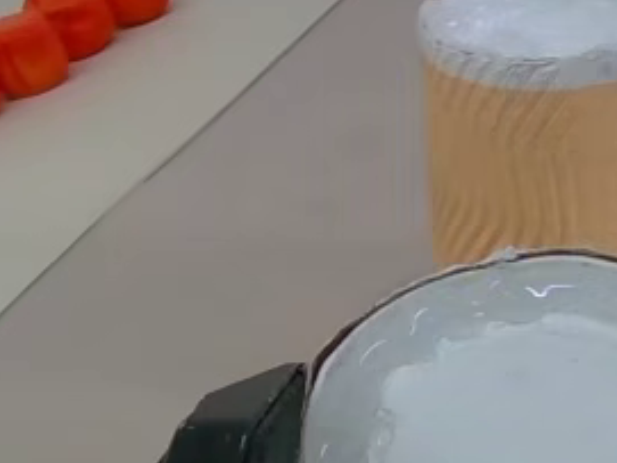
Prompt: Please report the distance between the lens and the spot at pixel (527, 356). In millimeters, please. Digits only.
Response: 98

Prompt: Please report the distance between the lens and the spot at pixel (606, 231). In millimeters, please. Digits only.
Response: 175

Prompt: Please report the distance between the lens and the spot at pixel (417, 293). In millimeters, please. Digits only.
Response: 108

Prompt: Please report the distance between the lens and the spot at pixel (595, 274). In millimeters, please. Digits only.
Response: 104

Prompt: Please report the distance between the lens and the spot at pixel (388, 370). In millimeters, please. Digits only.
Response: 102

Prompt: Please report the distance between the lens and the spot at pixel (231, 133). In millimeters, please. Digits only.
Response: 371

